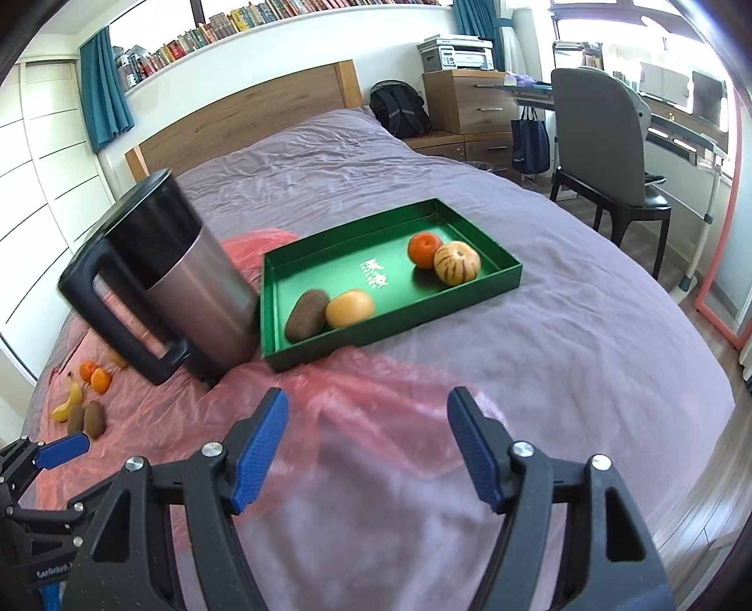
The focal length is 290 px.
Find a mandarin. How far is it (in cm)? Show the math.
Pixel: (424, 250)
Edge pixels: (416, 266), (429, 232)
Size in pixels = sqrt((429 - 416)**2 + (266 - 232)**2) = 36 px
Real size ~ 4.6 cm
Distance from the camera = focal length * real size / size in pixels = 290 * 4.6 / 36 = 37.1 cm
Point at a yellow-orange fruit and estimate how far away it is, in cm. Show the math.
Pixel: (350, 308)
Edge pixels: (326, 317), (372, 299)
Size in pixels = sqrt((372 - 326)**2 + (317 - 299)**2) = 49 px
Real size ~ 5.0 cm
Distance from the camera = focal length * real size / size in pixels = 290 * 5.0 / 49 = 29.6 cm
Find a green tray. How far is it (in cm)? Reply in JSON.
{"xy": [278, 301], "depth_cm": 38.0}
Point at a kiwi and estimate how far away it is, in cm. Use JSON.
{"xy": [308, 315], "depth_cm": 30.2}
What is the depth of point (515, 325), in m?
0.26
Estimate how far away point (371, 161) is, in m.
0.80
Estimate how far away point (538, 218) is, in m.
0.40
